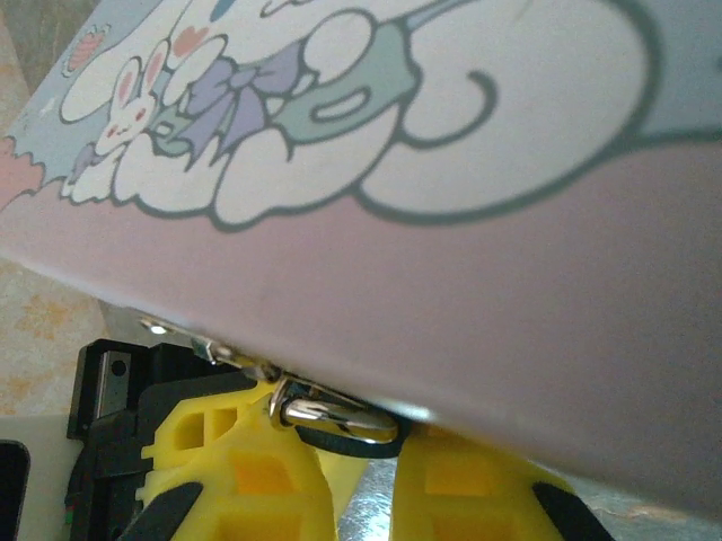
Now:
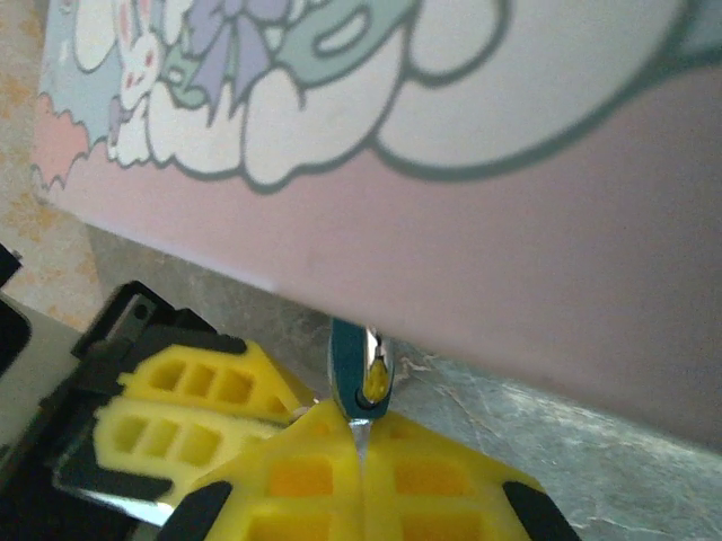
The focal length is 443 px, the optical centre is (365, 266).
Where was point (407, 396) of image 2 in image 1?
hidden
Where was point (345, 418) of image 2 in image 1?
on the gripper
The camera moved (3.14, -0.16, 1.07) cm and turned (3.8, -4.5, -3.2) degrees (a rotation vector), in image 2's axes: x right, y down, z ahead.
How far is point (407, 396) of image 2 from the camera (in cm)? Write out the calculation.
In image 1: hidden, so can't triangulate
Estimated depth ≈ 18.6 cm
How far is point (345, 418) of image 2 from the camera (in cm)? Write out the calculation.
In image 1: it moves with the camera, so can't triangulate
Estimated depth ≈ 8.3 cm
